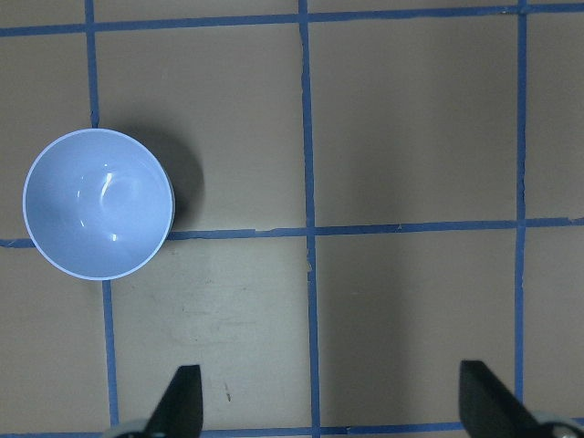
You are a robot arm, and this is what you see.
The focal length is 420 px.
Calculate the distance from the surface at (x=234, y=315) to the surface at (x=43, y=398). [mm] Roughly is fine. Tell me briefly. Close to 252 millimetres.
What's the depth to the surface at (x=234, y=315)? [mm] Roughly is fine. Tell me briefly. 498 millimetres from the camera.
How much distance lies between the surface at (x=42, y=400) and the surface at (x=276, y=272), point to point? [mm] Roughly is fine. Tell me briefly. Roughly 321 millimetres in a straight line.
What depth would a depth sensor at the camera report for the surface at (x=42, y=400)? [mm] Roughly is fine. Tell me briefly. Roughly 505 millimetres from the viewpoint.
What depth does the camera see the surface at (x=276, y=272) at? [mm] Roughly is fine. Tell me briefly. It's roughly 495 millimetres from the lens.
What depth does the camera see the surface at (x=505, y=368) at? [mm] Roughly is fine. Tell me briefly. Roughly 500 millimetres.
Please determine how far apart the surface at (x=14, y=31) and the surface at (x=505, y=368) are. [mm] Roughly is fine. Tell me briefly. Just about 691 millimetres.
